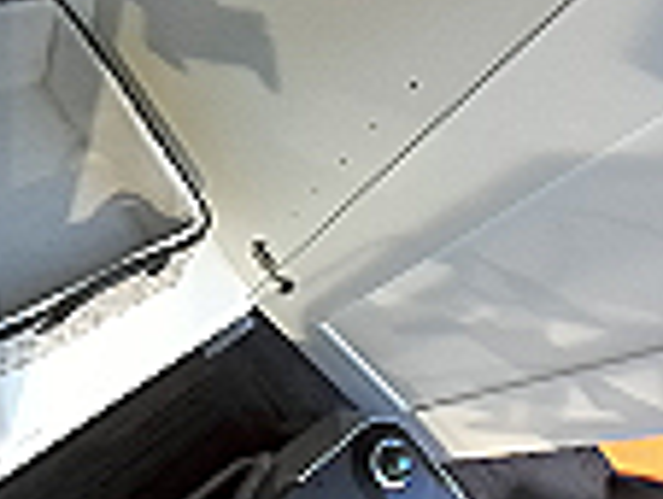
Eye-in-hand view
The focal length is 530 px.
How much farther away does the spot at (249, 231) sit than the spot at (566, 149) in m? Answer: My estimate is 0.364m.
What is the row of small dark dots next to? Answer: The row of dots is next to a long, thin dark line on the pale surface.
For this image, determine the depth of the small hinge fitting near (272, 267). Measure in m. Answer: About 0.785m from the camera.
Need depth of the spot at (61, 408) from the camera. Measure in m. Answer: Approximately 0.682m.
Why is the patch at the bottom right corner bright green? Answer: The patch at the bottom right corner is not green; it is orange.
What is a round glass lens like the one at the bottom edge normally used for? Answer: A lens like that is normally used to focus light, as in a camera.
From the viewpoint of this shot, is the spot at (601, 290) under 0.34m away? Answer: no
